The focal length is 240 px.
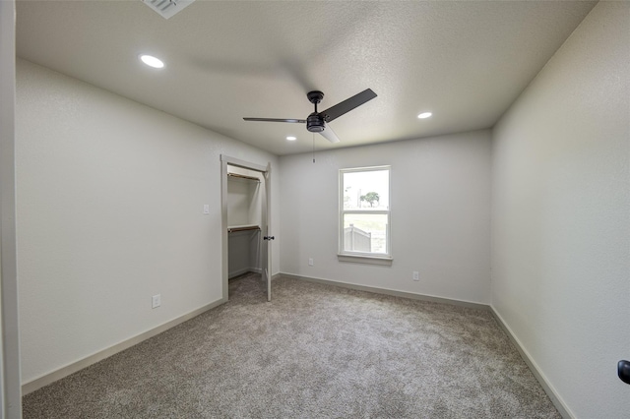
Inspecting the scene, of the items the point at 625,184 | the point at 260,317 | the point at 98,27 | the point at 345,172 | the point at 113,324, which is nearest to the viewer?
the point at 625,184

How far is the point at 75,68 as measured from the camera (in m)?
1.80

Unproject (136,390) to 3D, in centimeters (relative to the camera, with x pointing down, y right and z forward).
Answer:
(134, -131, 173)

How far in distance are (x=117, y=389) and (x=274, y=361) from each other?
115 centimetres

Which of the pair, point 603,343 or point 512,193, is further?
point 512,193

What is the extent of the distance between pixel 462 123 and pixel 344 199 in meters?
1.98

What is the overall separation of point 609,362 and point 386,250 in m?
2.57

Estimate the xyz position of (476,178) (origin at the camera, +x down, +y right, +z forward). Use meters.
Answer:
(-0.41, 2.16, 3.14)

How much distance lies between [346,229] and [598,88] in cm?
314

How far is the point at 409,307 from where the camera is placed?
3.17m

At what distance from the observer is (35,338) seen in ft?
5.72

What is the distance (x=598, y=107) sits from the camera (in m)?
1.27

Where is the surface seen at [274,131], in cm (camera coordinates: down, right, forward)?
(-105, -55, 314)

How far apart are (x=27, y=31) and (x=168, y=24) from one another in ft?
2.91

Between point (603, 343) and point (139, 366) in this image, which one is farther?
point (139, 366)

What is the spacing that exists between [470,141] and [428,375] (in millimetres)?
2841

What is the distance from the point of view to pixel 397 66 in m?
1.76

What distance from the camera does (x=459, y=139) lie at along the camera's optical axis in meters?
3.22

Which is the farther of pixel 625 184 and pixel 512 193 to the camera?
pixel 512 193

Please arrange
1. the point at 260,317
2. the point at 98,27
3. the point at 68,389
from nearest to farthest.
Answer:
the point at 98,27 → the point at 68,389 → the point at 260,317

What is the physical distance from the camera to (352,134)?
10.8 feet

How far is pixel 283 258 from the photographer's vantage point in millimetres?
4570

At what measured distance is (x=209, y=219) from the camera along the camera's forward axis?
10.2 feet
